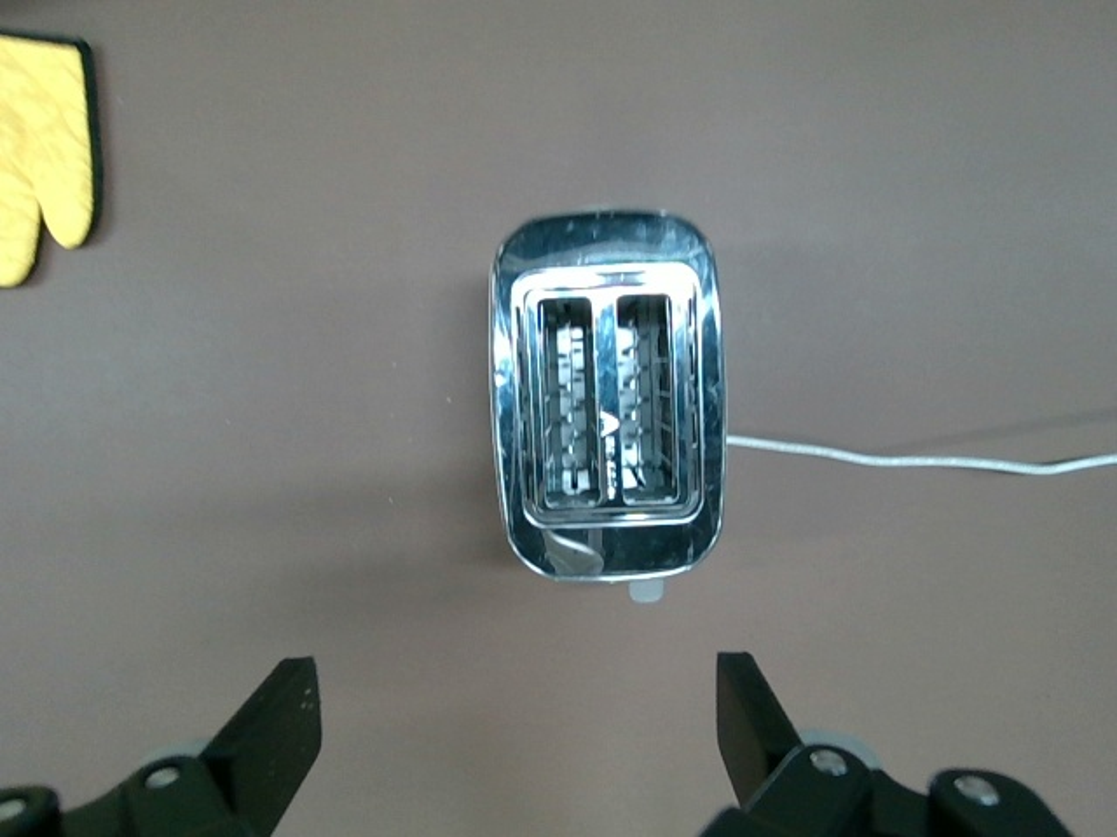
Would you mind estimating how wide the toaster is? 15.5 centimeters.
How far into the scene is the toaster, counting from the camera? 45.1 centimeters.
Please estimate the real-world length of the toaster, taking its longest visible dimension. 24.7 centimeters.
